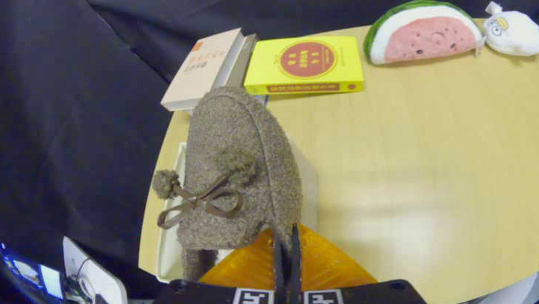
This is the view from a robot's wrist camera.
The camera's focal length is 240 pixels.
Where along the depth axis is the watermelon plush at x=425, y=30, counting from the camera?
~432 mm

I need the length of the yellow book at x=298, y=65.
~266 mm

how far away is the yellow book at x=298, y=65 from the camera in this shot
~535 mm

